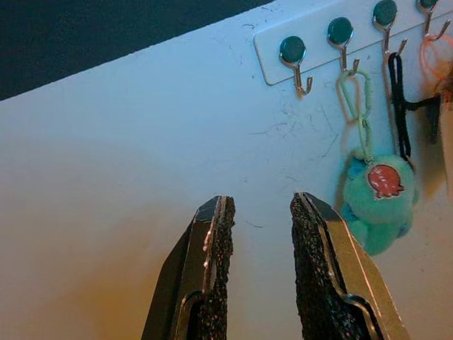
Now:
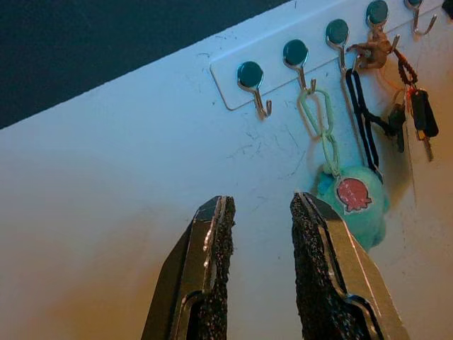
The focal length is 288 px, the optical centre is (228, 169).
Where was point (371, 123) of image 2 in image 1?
[408, 112]
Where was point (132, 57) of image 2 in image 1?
[178, 23]
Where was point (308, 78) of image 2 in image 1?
[351, 58]
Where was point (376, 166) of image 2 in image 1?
[408, 156]
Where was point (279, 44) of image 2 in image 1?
[325, 21]
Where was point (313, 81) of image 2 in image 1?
[357, 61]
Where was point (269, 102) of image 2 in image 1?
[310, 78]
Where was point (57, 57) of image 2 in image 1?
[105, 17]
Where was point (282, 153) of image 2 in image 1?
[315, 134]
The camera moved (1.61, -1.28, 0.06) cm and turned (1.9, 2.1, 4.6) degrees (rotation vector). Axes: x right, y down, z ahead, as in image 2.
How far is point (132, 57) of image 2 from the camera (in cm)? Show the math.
Same point in image 1: (178, 23)
Lens distortion: small
Corrected for the turn = (178, 23) rotated by (-1.9, -2.1, -4.6) degrees = (157, 39)
Shift in x = 157 - 132 = 25 px
Pixels from centre = 157 - 228 = -71 px
Depth = (focal length * move right - pixels from centre * move ahead) / shift = (288 * 1.61 - (-71) * 0.06) / 25 = (463.68 - (-4.26)) / 25 = 467.94 / 25 = 18.7 cm
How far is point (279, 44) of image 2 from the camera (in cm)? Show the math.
Same point in image 1: (325, 21)
Lens distortion: small
Corrected for the turn = (325, 21) rotated by (-1.9, -2.1, -4.6) degrees = (300, 28)
Shift in x = 300 - 279 = 21 px
Pixels from centre = 300 - 228 = 72 px
Depth = (focal length * move right - pixels from centre * move ahead) / shift = (288 * 1.61 - 72 * 0.06) / 21 = (463.68 - 4.32) / 21 = 459.36 / 21 = 21.9 cm
